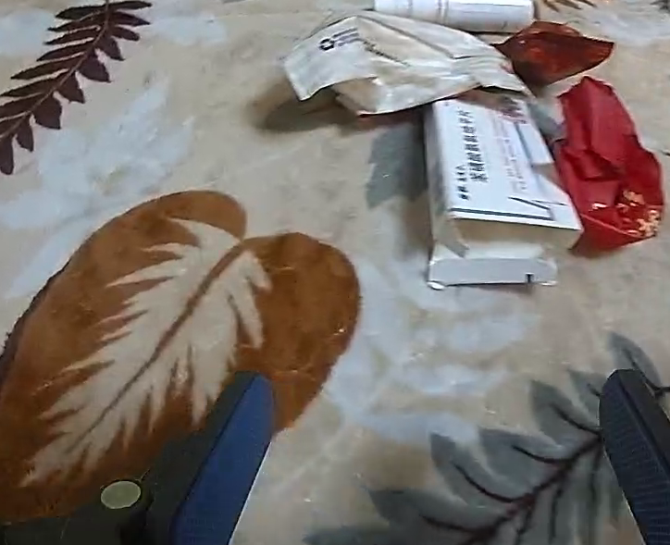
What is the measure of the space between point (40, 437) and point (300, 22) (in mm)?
260

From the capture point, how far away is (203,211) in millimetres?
227

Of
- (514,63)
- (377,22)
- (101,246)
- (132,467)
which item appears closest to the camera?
(132,467)

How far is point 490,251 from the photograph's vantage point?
0.659 ft

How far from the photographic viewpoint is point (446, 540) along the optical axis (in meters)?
0.157

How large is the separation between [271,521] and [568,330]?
12.7 centimetres

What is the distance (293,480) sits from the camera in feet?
0.545

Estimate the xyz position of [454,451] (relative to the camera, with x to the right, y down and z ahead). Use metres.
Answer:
(0.037, 0.057, 0.173)

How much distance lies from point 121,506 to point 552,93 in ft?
0.983

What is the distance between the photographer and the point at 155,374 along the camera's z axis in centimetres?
18.2

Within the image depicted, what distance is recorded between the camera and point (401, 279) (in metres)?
0.213

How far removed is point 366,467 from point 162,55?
23.6 centimetres

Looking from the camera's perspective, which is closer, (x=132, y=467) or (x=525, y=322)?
(x=132, y=467)

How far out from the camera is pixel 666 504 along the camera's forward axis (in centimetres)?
7.0

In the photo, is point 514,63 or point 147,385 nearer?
point 147,385

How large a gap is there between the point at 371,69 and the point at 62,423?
183mm

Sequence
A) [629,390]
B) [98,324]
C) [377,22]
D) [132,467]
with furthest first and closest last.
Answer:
[377,22]
[98,324]
[132,467]
[629,390]

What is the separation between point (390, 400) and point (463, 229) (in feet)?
0.213

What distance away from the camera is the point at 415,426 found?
0.583ft

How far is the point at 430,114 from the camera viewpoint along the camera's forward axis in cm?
25.0

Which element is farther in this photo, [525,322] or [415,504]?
[525,322]

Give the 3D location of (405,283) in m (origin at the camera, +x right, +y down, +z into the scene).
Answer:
(0.026, 0.004, 0.212)

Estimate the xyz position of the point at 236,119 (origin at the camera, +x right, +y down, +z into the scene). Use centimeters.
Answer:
(-4.8, -7.1, 26.1)
